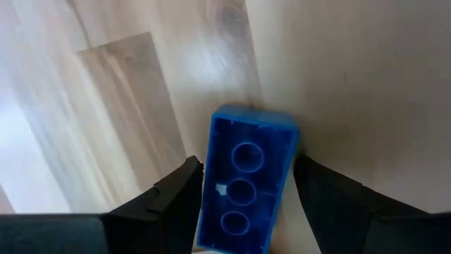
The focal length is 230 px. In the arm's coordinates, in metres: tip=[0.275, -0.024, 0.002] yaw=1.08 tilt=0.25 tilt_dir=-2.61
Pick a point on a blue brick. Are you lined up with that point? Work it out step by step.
Blue brick: at (246, 177)
Going straight down, the gripper lands at: (248, 169)
Offset right in the image ~ 0.002 m
Offset up in the image ~ 0.003 m
Image right, in the arm's axes = (cos(yaw), sin(yaw)) = (cos(1.08), sin(1.08)) = (0.471, 0.882)
Image up, in the arm's axes = (-sin(yaw), cos(yaw)) = (-0.882, 0.471)
Move = offset right * image right + offset up * image up = 0.002 * (0.471, 0.882) + 0.003 * (-0.882, 0.471) = (-0.002, 0.003) m
New position = tip + move = (0.275, -0.024) + (-0.002, 0.003) = (0.273, -0.021) m
Distance to move = sqrt((-0.002)**2 + 0.003**2) = 0.004 m
Lined up (within 0.02 m)? 0.004 < 0.02, so yes
